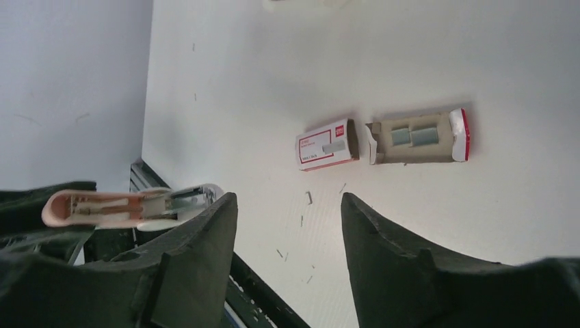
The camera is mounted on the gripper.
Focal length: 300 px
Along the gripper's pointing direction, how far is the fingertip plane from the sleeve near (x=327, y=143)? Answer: about 11.0cm
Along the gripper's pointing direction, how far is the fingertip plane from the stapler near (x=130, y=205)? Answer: about 2.7cm
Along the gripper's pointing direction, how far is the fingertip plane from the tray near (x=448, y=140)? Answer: about 6.6cm
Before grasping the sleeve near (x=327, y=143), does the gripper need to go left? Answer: nope
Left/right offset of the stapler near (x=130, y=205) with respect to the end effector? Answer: left 11.2cm
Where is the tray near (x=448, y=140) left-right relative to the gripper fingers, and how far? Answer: right 11.5cm
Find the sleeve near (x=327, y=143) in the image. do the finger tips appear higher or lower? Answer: lower
